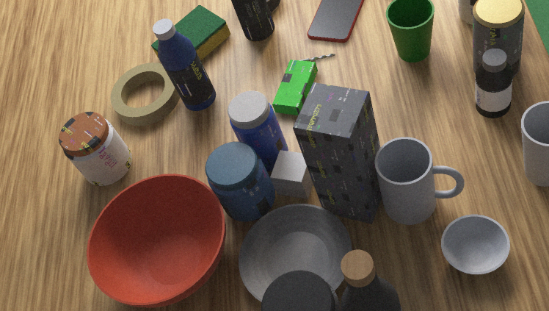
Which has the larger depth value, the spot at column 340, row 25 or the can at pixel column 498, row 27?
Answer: the spot at column 340, row 25
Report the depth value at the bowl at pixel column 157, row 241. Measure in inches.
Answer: roughly 37.8 inches
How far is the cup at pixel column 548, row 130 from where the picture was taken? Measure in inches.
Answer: roughly 33.5 inches
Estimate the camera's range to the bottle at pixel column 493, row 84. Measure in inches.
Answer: roughly 35.0 inches
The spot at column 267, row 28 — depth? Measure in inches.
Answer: roughly 44.1 inches
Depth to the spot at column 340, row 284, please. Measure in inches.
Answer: roughly 34.0 inches
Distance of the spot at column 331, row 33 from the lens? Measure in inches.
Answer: roughly 43.3 inches
